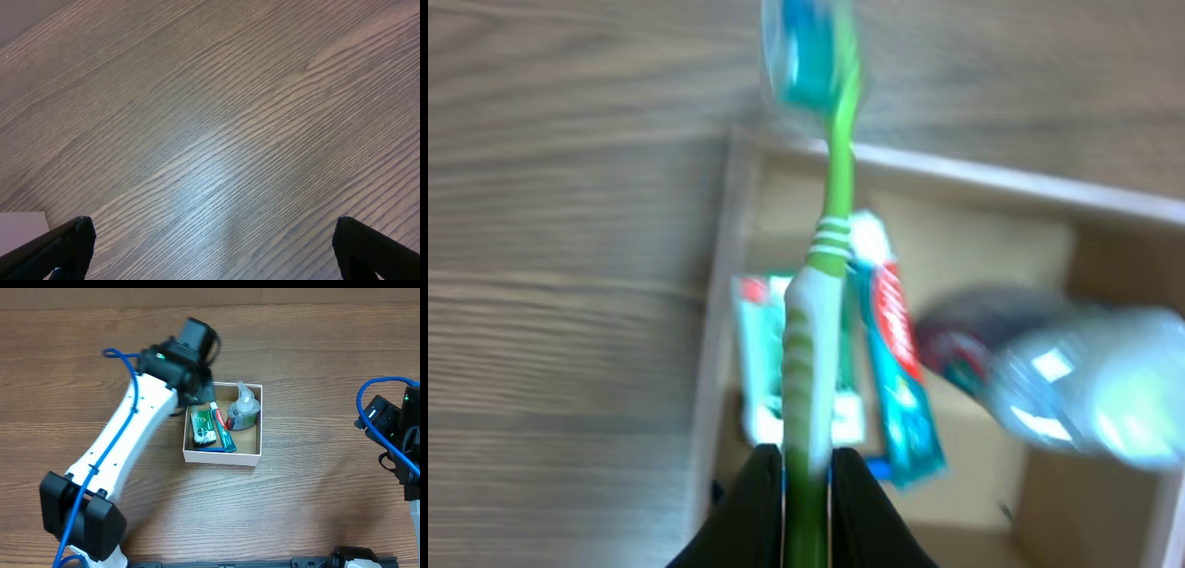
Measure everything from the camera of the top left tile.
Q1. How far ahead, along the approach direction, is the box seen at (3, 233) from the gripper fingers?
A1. 143mm along the approach axis.

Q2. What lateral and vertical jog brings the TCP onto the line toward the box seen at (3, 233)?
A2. Just 240mm left and 148mm down.

